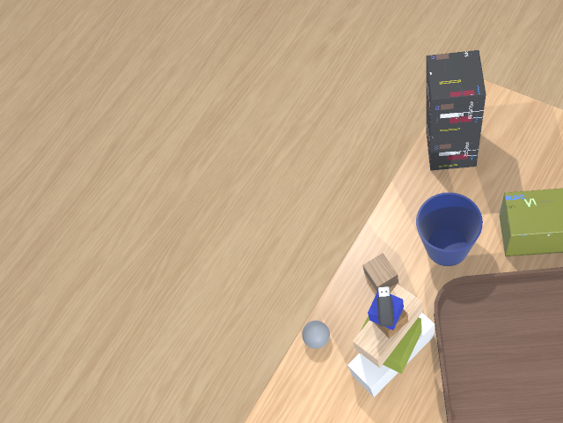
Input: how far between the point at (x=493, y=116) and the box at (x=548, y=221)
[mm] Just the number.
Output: 243
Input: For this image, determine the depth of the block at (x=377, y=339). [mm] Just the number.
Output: 814
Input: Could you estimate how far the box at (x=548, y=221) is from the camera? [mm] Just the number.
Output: 927
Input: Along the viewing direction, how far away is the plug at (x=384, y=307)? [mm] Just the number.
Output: 755
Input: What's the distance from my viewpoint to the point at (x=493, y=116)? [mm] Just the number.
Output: 1102
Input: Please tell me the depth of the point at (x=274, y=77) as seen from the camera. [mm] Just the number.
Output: 2281
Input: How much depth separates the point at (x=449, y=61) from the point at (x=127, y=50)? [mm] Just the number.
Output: 1520
